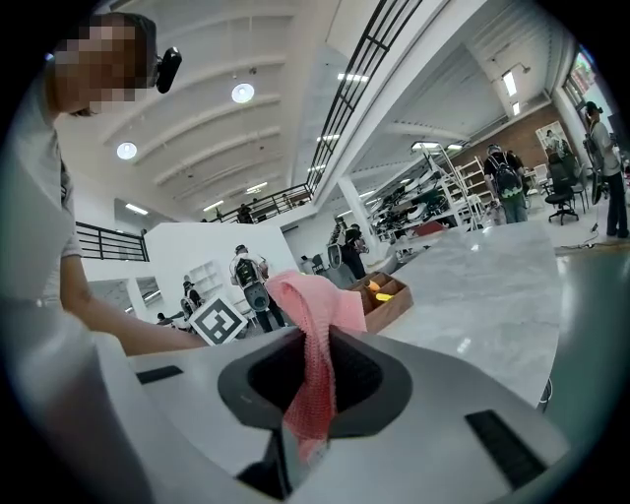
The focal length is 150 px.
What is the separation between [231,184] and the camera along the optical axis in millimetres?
5156

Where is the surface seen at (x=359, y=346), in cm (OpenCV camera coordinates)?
(2.3, 5.1, 7.1)

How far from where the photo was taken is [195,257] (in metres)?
3.065

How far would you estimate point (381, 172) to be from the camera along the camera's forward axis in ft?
13.888

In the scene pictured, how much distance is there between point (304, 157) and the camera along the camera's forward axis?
4637mm

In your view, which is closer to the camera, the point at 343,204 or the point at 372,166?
the point at 372,166

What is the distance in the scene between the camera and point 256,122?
340.0 centimetres

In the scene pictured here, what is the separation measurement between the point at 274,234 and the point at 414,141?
4560mm

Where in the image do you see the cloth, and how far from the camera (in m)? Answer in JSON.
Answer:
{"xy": [315, 336], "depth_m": 0.094}

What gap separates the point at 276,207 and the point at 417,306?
5.761 metres

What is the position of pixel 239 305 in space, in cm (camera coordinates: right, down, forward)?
(-183.4, 123.0, 319.0)

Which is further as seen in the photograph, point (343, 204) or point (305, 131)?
point (343, 204)

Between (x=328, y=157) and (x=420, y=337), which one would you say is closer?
(x=420, y=337)

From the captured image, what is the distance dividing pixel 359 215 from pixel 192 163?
549.1cm

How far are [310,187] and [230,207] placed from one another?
326.5 centimetres

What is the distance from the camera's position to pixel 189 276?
2.945 m

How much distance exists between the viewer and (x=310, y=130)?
3.552m

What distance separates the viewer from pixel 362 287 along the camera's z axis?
49.9 centimetres
